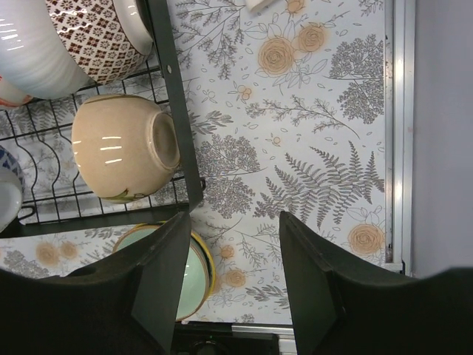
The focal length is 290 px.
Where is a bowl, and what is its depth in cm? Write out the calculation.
Position in the image: (126, 149)
Opposite edges: (114, 95), (136, 199)
Size in pixels = sqrt((136 - 114)**2 + (199 - 95)**2) = 106 px
Physical size ~ 10.2 cm
Distance from the camera = focal length * physical size / size in pixels = 290 * 10.2 / 106 = 27.9 cm
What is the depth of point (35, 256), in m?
0.453
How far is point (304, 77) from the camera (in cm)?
32.0
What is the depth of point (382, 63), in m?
0.302
